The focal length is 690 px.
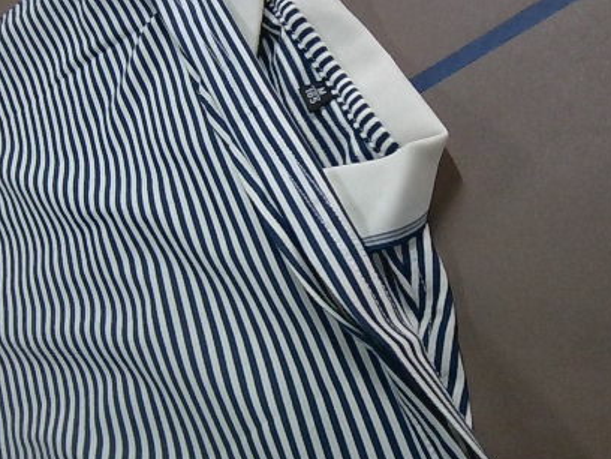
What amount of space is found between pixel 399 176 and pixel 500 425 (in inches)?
4.15

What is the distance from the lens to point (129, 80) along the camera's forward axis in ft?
1.342

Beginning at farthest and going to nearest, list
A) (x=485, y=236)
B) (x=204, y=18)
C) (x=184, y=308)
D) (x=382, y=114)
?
1. (x=204, y=18)
2. (x=184, y=308)
3. (x=382, y=114)
4. (x=485, y=236)

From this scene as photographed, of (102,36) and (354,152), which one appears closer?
(354,152)

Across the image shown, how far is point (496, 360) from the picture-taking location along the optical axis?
0.256 m

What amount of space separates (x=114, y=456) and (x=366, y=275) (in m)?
0.145

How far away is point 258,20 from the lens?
1.197 feet

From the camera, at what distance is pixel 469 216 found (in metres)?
0.281

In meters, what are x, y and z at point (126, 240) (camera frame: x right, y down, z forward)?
(-0.091, 0.006, 0.364)

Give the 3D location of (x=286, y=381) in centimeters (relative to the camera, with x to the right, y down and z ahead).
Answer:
(-0.8, 6.4, 29.4)

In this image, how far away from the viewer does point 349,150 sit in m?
0.316

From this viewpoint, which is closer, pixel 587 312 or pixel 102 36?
pixel 587 312

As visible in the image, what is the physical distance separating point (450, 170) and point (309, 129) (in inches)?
2.98

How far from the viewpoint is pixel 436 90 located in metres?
0.309

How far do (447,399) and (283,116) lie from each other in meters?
0.154

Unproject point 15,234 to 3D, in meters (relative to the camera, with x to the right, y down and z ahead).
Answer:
(-0.167, 0.003, 0.414)

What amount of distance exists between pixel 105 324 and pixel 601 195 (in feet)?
0.777

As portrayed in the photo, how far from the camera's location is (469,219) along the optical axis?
28.1 cm

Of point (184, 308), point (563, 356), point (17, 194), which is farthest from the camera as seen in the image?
point (17, 194)

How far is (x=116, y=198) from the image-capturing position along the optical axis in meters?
0.374

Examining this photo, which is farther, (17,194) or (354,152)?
(17,194)

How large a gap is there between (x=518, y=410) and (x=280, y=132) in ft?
0.531

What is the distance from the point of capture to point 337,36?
340 mm
